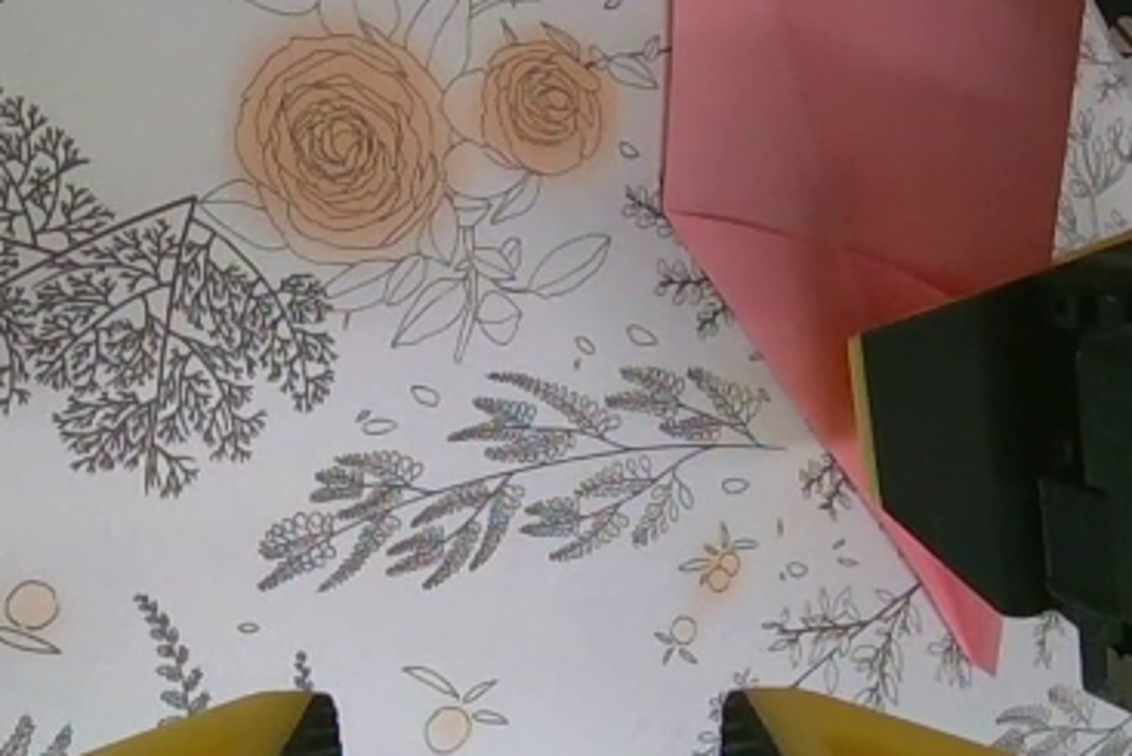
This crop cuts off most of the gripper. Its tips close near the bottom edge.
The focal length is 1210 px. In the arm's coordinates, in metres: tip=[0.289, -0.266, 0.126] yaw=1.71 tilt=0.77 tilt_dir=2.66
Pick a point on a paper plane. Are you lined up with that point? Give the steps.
Paper plane: pixel (852, 23)
Spot straight below the gripper: (181, 614)
Error right in the image ~ 0.137 m
Error up in the image ~ 0.117 m
Image right, in the arm's axes = (cos(yaw), sin(yaw)) = (cos(1.71), sin(1.71)) = (-0.139, 0.990)
Image up, in the arm's axes = (-sin(yaw), cos(yaw)) = (-0.990, -0.139)
Move = error right * image right + error up * image up = 0.137 * (-0.139, 0.990) + 0.117 * (-0.990, -0.139) = (-0.135, 0.119) m
Target = tip + move = (0.289, -0.266) + (-0.135, 0.119) = (0.154, -0.147) m
Length of the move = sqrt((-0.135)**2 + 0.119**2) = 0.180 m
Lined up (within 0.02 m)? 0.180 >= 0.02, so no
